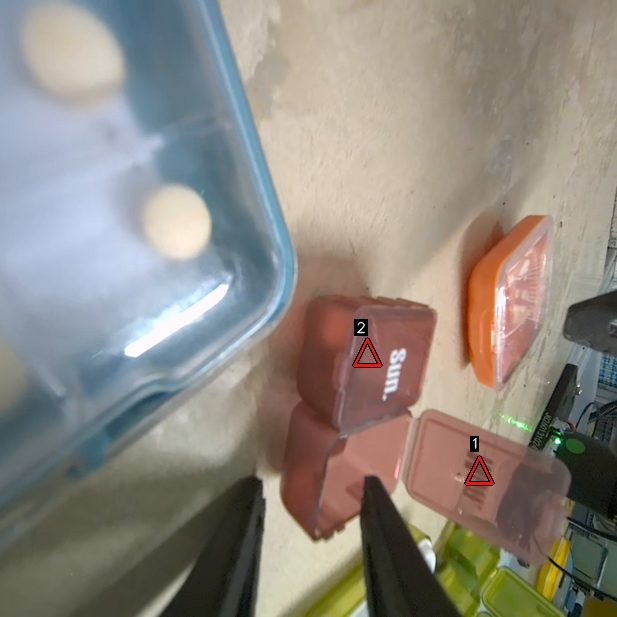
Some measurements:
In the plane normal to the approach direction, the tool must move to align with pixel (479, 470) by 4.8cm to the right and 0.1cm up.
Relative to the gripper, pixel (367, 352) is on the right.
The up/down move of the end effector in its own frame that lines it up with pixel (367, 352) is 3.9cm up.
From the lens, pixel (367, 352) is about 8.5cm away.
